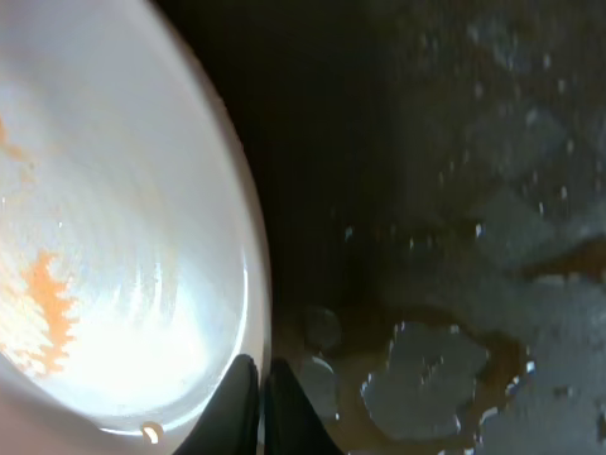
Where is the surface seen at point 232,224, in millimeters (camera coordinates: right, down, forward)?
(-18, -1, 101)

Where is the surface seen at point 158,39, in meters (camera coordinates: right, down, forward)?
(-0.032, -0.042, 0.088)

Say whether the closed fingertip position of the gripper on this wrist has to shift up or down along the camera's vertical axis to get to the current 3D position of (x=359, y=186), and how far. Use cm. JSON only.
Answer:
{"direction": "up", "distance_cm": 4.3}

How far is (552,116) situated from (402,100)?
0.079 ft

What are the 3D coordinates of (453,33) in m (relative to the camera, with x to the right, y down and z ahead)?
(0.026, -0.033, 0.073)

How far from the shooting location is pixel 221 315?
112 millimetres

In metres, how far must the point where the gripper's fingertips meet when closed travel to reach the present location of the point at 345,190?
0.05

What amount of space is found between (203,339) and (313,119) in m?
0.07

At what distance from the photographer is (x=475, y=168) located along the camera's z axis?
3.07 inches

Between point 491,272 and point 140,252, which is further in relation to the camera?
point 140,252

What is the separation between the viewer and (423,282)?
0.09 m

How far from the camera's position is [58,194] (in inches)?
4.72

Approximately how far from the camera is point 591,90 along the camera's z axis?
0.07 metres

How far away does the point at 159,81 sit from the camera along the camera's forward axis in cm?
9.4

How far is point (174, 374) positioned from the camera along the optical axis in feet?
0.42

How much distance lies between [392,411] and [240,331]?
4.2 centimetres

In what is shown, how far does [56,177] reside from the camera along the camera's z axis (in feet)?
0.39

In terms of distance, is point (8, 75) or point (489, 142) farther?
point (8, 75)

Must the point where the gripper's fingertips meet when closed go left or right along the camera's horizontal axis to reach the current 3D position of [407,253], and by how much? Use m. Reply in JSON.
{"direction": "right", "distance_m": 0.031}

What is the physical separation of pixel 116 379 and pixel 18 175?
78mm

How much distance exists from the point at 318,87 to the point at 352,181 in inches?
0.79

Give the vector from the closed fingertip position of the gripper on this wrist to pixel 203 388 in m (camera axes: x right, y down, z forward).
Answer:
(-0.021, 0.016, 0.030)

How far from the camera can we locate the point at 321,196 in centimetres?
8.9

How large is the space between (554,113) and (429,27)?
0.03 m
